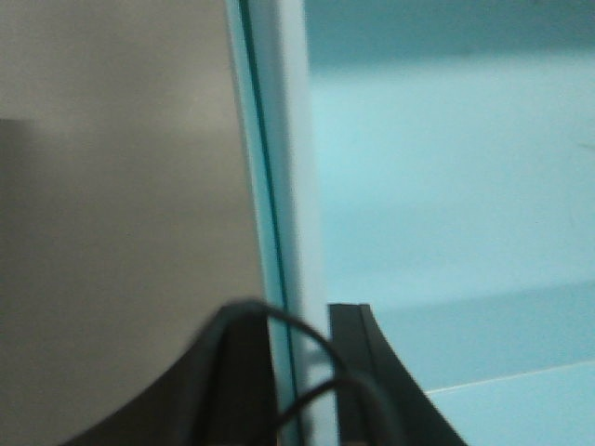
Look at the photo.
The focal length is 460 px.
Relative to the camera, the spot at pixel 245,326 sits at a depth of 93 mm.
In camera coordinates, the spot at pixel 464,397 has a depth of 201 mm.
The image puts the spot at pixel 329,99 at a depth of 207 mm.
The segment joining the spot at pixel 464,397 and the spot at pixel 284,51 has a length of 184 mm.
Measured from the camera, the spot at pixel 284,51 is 74 mm away.
The spot at pixel 107,430 appears at a camera distance of 67 mm.
